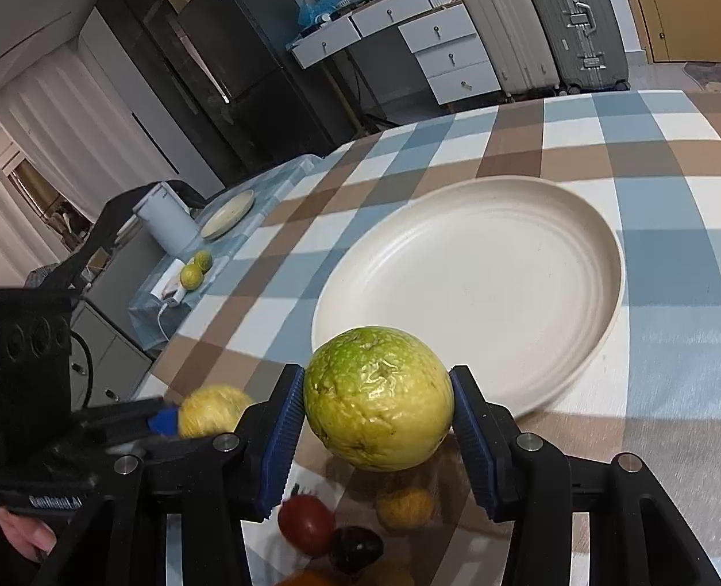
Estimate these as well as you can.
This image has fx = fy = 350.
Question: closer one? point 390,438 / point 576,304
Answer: Point 390,438.

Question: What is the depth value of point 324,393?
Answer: Around 9.9 cm.

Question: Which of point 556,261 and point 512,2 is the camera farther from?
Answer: Point 512,2.

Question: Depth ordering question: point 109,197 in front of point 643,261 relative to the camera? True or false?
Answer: False.

